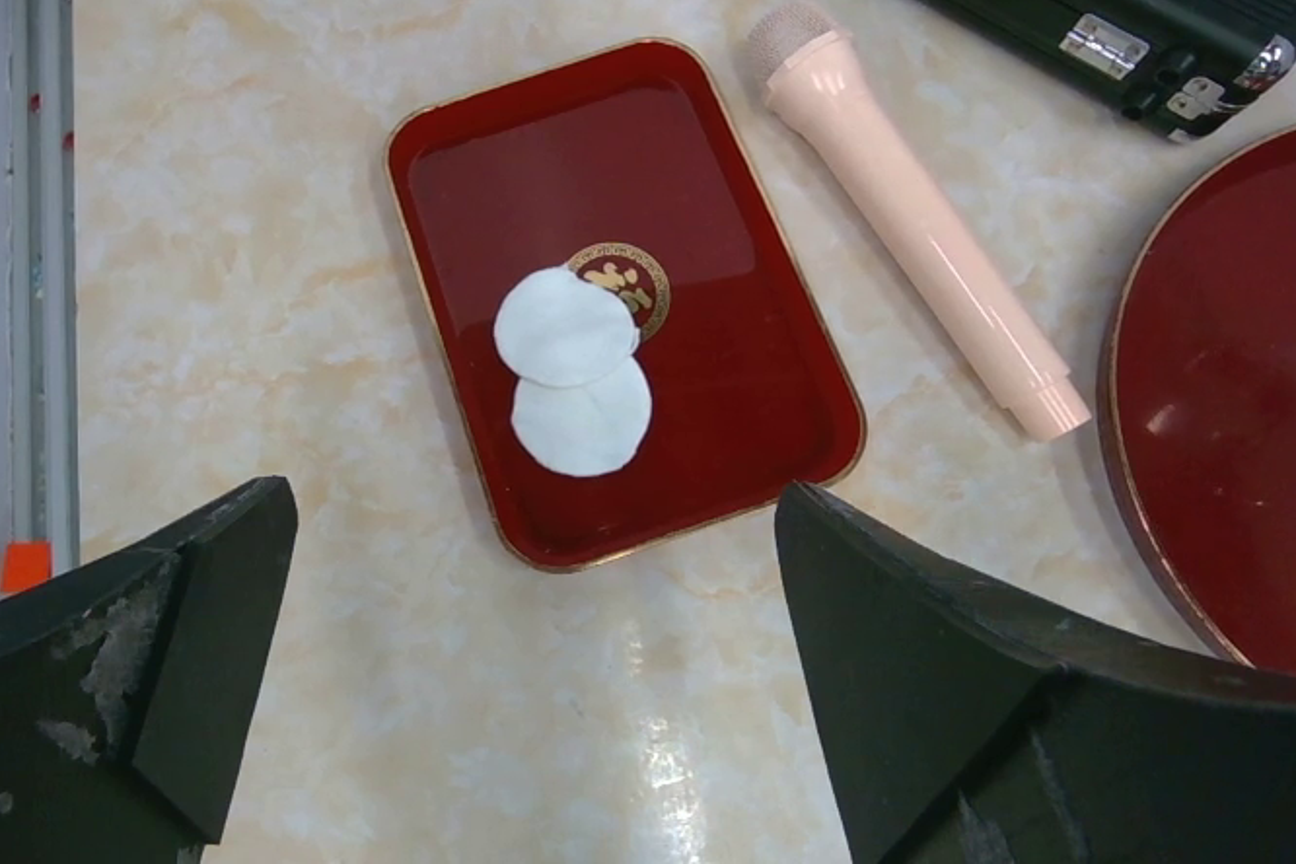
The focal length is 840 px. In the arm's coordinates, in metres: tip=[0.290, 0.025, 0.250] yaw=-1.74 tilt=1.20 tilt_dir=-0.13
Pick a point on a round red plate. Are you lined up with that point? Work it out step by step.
Round red plate: at (1221, 357)
Going straight down, the gripper lands at: (578, 610)
Gap right in the picture ≈ 0.292 m
Gap up in the picture ≈ 0.109 m
Picture right, in the arm's axes = (cos(yaw), sin(yaw)) = (cos(-1.74), sin(-1.74)) = (-0.168, -0.986)
Picture up, in the arm's axes = (-sin(yaw), cos(yaw)) = (0.986, -0.168)
Move = gap right × picture right + gap up × picture up = 0.292 × (-0.168, -0.986) + 0.109 × (0.986, -0.168) = (0.058, -0.306) m
Goal = tip + move = (0.290, 0.025) + (0.058, -0.306) = (0.348, -0.281) m
Distance to move = √(0.058² + (-0.306)²) = 0.311 m
Lined up (within 0.02 m)? 0.311 ≥ 0.02, so no
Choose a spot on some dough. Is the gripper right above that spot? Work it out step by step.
Dough: at (563, 329)
Going straight down, the gripper lands at: (578, 610)
Gap right in the picture ≈ -0.004 m
Gap up in the picture ≈ 0.127 m
Picture right, in the arm's axes = (cos(yaw), sin(yaw)) = (cos(-1.74), sin(-1.74)) = (-0.168, -0.986)
Picture up, in the arm's axes = (-sin(yaw), cos(yaw)) = (0.986, -0.168)
Move = gap right × picture right + gap up × picture up = -0.004 × (-0.168, -0.986) + 0.127 × (0.986, -0.168) = (0.126, -0.017) m
Goal = tip + move = (0.290, 0.025) + (0.126, -0.017) = (0.416, 0.008) m
Distance to move = √(0.126² + (-0.017)²) = 0.127 m
Lined up (within 0.02 m)? 0.127 ≥ 0.02, so no
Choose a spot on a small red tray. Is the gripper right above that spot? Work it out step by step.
Small red tray: at (573, 168)
Going straight down, the gripper lands at: (578, 610)
Gap right in the picture ≈ 0.001 m
Gap up in the picture ≈ 0.217 m
Picture right, in the arm's axes = (cos(yaw), sin(yaw)) = (cos(-1.74), sin(-1.74)) = (-0.168, -0.986)
Picture up, in the arm's axes = (-sin(yaw), cos(yaw)) = (0.986, -0.168)
Move = gap right × picture right + gap up × picture up = 0.001 × (-0.168, -0.986) + 0.217 × (0.986, -0.168) = (0.214, -0.037) m
Goal = tip + move = (0.290, 0.025) + (0.214, -0.037) = (0.504, -0.012) m
Distance to move = √(0.214² + (-0.037)²) = 0.217 m
Lined up (within 0.02 m)? 0.217 ≥ 0.02, so no
